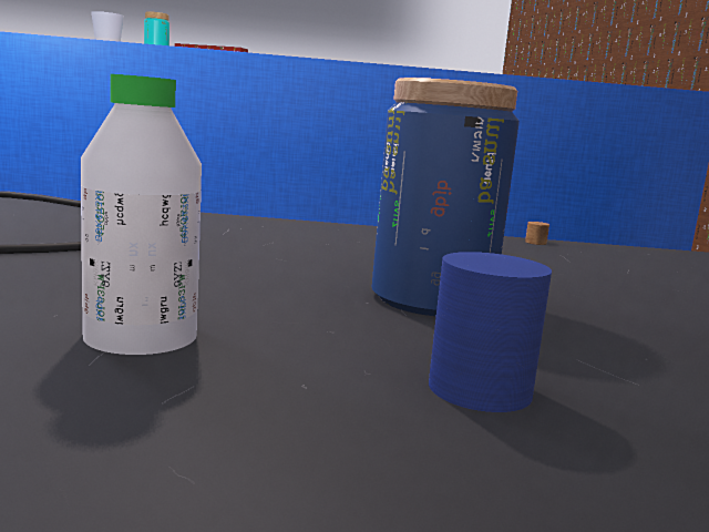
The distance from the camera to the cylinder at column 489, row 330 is 0.281 metres.
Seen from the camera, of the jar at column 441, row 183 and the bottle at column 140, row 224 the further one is the jar.
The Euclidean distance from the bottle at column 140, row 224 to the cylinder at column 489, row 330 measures 0.164 metres.
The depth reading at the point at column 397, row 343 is 0.367 metres.
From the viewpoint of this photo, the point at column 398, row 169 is 0.411 metres away.
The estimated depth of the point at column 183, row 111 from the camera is 0.955 metres.
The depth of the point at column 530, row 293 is 0.279 metres.
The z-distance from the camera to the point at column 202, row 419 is 0.261 metres.
